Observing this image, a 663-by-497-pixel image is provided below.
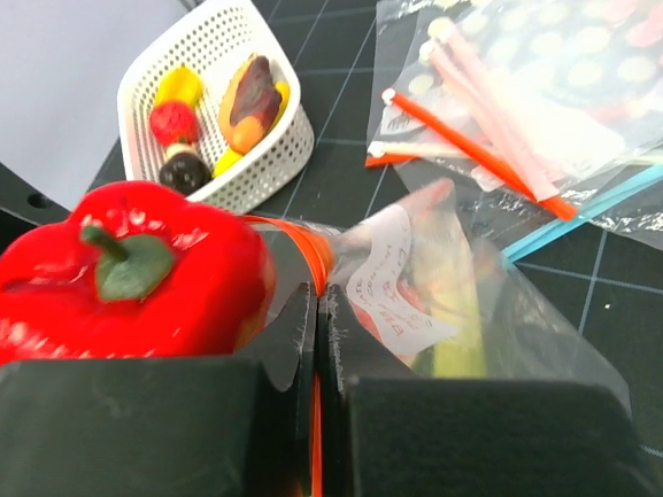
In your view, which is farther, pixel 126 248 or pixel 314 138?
pixel 314 138

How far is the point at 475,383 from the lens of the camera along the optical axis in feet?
0.113

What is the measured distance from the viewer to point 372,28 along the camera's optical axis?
589 millimetres

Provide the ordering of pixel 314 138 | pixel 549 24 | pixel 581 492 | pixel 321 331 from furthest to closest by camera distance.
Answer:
pixel 314 138
pixel 549 24
pixel 321 331
pixel 581 492

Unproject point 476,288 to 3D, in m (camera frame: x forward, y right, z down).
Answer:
(0.332, 0.107, 0.030)

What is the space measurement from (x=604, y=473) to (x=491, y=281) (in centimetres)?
33.5

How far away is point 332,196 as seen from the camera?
0.499 m

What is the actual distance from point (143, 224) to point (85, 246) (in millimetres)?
16

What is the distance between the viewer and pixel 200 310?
111mm

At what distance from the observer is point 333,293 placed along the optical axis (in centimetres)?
13.5

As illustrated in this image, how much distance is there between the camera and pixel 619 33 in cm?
41.1

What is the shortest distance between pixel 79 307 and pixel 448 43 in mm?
502

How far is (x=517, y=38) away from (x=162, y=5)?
0.686m

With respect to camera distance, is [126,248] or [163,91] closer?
[126,248]

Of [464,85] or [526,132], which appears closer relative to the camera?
[526,132]

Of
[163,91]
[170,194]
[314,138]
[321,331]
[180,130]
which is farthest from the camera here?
[163,91]

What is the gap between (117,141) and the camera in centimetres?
77.3

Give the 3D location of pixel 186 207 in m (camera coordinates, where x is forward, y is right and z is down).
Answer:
(0.130, -0.042, -0.012)

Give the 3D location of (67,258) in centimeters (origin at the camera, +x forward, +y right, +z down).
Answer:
(12.0, -7.1, 0.3)

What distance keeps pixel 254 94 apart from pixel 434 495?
52.2 cm

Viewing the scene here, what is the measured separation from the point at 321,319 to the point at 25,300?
0.075m

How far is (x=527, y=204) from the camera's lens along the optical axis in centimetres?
38.8

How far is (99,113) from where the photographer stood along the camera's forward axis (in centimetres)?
78.6
